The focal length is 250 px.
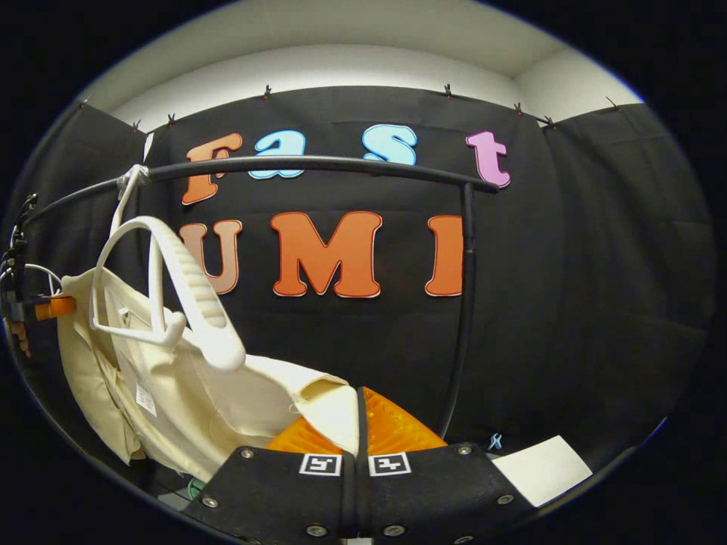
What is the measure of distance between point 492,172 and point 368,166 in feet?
2.53

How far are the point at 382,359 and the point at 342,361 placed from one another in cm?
14.2

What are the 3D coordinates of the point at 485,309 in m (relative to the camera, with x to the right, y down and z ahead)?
(0.439, 0.147, 0.785)

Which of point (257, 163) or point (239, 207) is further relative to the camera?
point (239, 207)

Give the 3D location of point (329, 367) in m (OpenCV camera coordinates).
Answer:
(-0.121, 0.395, 0.819)

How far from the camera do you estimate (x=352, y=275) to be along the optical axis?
2.596 feet

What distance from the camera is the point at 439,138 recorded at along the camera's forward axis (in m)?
0.76

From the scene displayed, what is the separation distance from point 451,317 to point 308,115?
1.04m

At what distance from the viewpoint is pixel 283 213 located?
2.586ft

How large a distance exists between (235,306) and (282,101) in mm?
1018

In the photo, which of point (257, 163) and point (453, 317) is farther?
point (453, 317)

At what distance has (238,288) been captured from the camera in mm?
815

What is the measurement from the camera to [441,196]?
0.77 m

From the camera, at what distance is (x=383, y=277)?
2.590ft

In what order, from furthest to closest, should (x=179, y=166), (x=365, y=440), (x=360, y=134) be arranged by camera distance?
(x=360, y=134)
(x=179, y=166)
(x=365, y=440)

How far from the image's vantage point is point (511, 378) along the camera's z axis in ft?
2.68

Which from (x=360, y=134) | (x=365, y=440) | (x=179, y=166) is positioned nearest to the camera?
(x=365, y=440)

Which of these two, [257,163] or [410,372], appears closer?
[257,163]

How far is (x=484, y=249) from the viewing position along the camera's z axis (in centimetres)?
76.9

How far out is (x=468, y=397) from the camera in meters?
0.82

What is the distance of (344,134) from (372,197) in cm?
32.2

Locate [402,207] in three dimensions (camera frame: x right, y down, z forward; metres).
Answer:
(0.131, -0.247, 0.772)

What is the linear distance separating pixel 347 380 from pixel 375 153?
0.95m
